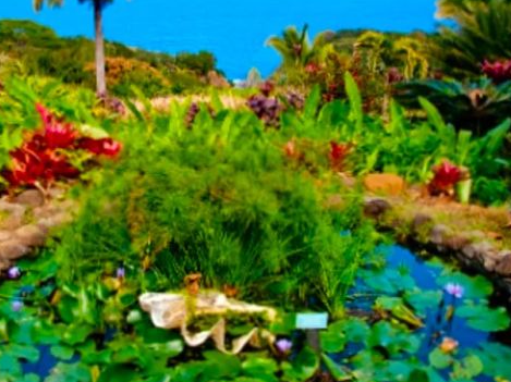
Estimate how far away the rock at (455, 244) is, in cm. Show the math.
Opposite edges: (443, 242), (471, 242)
Real size ~ 17.1 cm
Size in pixels = 471 - 443 = 28 px
Focal length ~ 750 px
Distance from the camera = focal length * real size / size in pixels = 750 * 17.1 / 28 = 458.0 cm
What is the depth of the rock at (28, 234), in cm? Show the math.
Opposite edges: (15, 233), (46, 233)
Real size ~ 19.3 cm
Size in pixels = 46 - 15 = 31 px
Distance from the camera = focal length * real size / size in pixels = 750 * 19.3 / 31 = 466.9 cm
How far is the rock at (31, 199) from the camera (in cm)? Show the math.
Opposite edges: (14, 198), (44, 198)
Real size ~ 20.4 cm
Size in pixels = 44 - 14 = 30 px
Distance from the camera = focal length * real size / size in pixels = 750 * 20.4 / 30 = 510.0 cm
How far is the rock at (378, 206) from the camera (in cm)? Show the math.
Opposite edges: (362, 207), (391, 207)
Real size ~ 19.6 cm
Size in pixels = 391 - 362 = 29 px
Distance from the camera = focal length * real size / size in pixels = 750 * 19.6 / 29 = 506.9 cm
